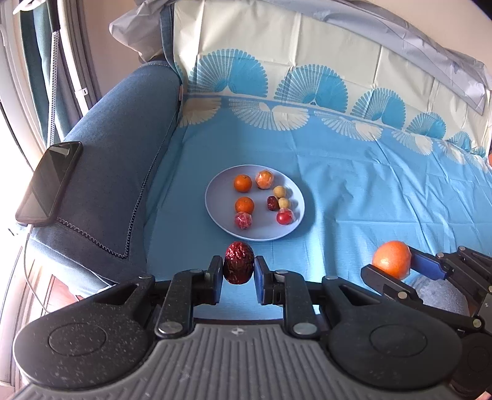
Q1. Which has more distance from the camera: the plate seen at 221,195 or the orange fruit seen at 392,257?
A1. the plate

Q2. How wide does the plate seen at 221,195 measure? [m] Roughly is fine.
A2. 0.19m

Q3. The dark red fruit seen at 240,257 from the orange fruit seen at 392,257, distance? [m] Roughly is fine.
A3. 0.11m

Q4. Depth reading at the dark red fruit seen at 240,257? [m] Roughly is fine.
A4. 0.14m

